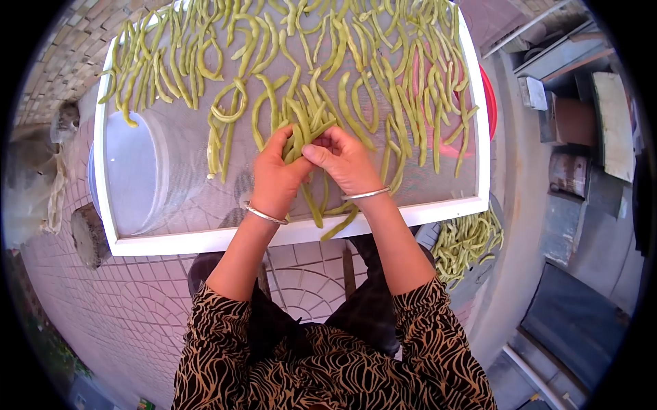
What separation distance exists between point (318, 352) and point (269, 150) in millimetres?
328

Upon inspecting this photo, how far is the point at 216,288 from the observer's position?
0.748 feet

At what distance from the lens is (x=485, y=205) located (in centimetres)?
41.4

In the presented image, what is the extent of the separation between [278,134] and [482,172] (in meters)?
0.45

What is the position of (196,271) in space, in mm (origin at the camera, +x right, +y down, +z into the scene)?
(-216, 112, 285)

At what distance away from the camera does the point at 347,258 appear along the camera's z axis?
2.552ft

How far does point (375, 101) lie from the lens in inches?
13.73

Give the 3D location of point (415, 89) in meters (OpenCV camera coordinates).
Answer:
(0.172, -0.226, 0.346)

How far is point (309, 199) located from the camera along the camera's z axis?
1.158 feet

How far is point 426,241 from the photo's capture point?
0.57m

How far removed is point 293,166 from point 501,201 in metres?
1.29

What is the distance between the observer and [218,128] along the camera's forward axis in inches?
12.39

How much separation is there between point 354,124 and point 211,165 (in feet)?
0.85

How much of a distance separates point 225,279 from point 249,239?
0.07 meters

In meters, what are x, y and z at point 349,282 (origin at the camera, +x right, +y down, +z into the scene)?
(0.072, 0.267, 0.684)

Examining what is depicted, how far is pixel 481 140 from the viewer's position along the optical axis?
1.247ft

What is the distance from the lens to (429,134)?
37.7 cm
